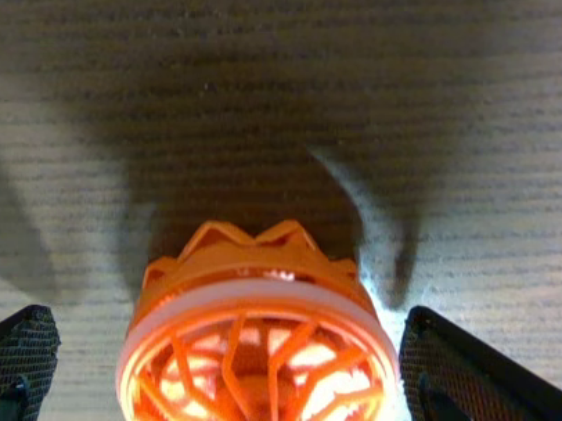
The distance from the fingertips to the orange toy is 1.0 inches.
